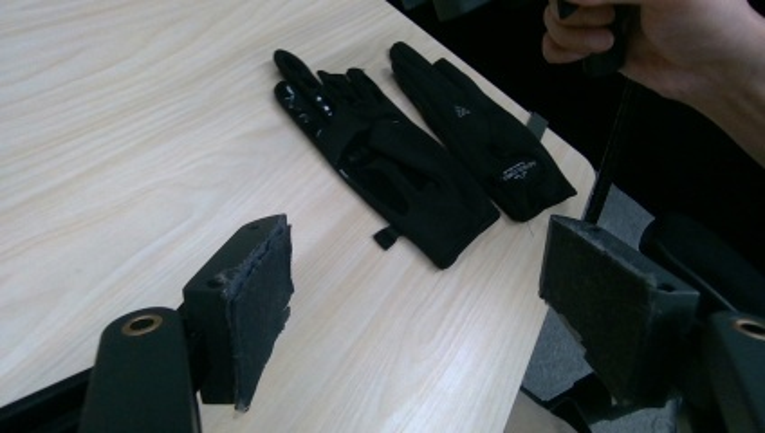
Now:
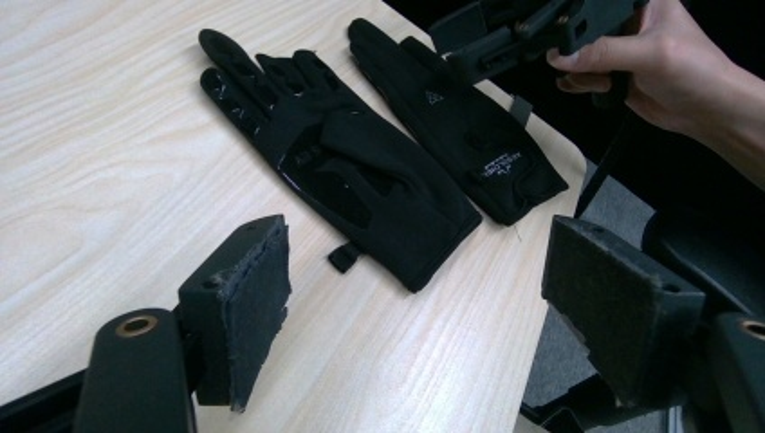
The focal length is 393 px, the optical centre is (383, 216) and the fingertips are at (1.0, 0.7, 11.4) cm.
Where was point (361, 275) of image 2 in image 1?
[400, 252]
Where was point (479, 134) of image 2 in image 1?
[499, 144]
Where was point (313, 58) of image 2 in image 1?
[362, 75]
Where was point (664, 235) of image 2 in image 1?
[660, 237]
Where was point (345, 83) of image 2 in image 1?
[387, 97]
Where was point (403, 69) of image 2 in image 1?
[436, 86]
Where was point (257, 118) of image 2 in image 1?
[318, 122]
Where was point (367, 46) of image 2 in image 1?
[406, 65]
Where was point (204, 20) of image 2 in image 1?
[275, 41]
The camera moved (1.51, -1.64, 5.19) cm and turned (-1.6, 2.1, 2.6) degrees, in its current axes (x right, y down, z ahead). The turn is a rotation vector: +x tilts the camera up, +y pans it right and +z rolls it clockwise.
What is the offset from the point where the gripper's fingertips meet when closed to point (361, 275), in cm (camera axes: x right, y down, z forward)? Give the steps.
Match in image 1: (400, 252)
Lens distortion: small
Corrected for the turn = (400, 252) rotated by (1.6, -2.1, -2.6) degrees = (387, 240)
Disparity in y = 240 - 275 = -35 px
Pixels from centre = 240 - 216 = 24 px
Depth = (focal length * move down - pixels from centre * move ahead) / disparity = (393 * (-1.64) - 24 * 5.19) / (-35) = (-644.52 - 124.56) / (-35) = -769.08 / (-35) = 22.0 cm
Right of the camera = (x - centre x) * depth / focal length = (361 - 383) * 22.0 / 393 = -1.2 cm
Down from the camera = (y - centre y) * depth / focal length = (275 - 216) * 22.0 / 393 = 3.3 cm
Offset = (right, down, depth) - fingertips = (-1.2, 3.3, 22.0) - (1.0, 0.7, 11.4) = (-2.2, 2.6, 10.6) cm
Between the fingers? no
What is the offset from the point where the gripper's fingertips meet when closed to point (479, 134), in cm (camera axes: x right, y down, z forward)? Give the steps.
Match in image 1: (499, 144)
Lens distortion: small
Corrected for the turn = (499, 144) rotated by (1.6, -2.1, -2.6) degrees = (481, 129)
Disparity in y = 129 - 134 = -5 px, too small to triangulate
Depth by eye: about 31.1 cm
Right of the camera = (x - centre x) * depth / focal length = (479 - 383) * 31.1 / 393 = 7.6 cm
Down from the camera = (y - centre y) * depth / focal length = (134 - 216) * 31.1 / 393 = -6.5 cm
Offset = (right, down, depth) - fingertips = (7.6, -6.5, 31.1) - (1.0, 0.7, 11.4) = (6.6, -7.2, 19.7) cm
Between the fingers? no
